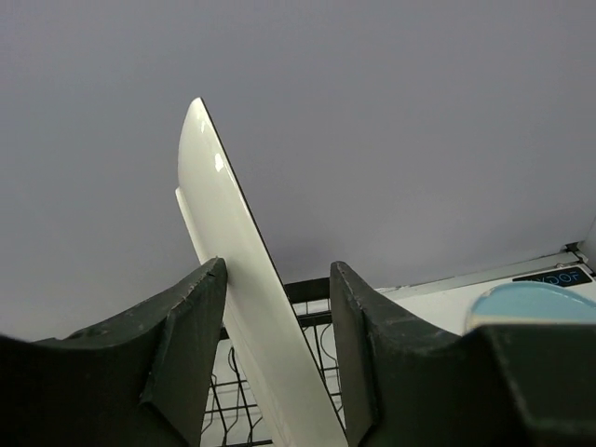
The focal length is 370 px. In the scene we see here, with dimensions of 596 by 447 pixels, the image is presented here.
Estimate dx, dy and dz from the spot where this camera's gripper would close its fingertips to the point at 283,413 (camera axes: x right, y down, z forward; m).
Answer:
(0.002, 0.066, 0.013)

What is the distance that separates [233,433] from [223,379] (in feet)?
0.263

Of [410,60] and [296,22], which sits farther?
[410,60]

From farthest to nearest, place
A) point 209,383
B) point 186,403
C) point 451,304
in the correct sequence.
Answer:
1. point 451,304
2. point 209,383
3. point 186,403

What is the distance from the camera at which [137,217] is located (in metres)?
0.502

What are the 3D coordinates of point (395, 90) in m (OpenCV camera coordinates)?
(0.122, -0.159, 0.425)

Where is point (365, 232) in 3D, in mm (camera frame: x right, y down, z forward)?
(114, 8, 563)

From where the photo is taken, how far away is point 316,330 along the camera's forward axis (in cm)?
58.2

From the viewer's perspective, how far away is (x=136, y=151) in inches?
17.30

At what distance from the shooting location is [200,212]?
0.552 feet

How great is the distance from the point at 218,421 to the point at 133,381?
50.8cm

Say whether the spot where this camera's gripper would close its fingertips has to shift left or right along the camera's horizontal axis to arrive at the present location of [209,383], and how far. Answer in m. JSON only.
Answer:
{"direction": "left", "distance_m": 0.022}

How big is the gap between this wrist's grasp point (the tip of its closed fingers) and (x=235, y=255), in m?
0.020

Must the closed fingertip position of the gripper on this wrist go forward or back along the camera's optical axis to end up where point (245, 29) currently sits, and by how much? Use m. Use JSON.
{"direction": "forward", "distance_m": 0.220}

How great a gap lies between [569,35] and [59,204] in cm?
64.5

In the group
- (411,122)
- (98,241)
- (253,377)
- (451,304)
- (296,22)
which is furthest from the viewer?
(451,304)

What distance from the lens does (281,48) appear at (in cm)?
38.4

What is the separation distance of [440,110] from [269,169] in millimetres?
224

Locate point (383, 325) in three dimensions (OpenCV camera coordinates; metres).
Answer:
(0.020, 0.021, 0.080)

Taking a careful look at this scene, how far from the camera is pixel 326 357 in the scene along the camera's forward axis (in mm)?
545

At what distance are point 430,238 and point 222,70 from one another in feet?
1.320

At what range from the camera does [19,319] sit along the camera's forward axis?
1.948 ft

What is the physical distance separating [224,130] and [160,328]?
386mm

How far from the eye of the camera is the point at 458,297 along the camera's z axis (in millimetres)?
591

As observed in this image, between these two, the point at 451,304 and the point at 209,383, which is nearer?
the point at 209,383

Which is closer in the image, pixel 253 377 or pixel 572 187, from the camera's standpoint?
pixel 253 377

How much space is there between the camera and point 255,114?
0.427 meters
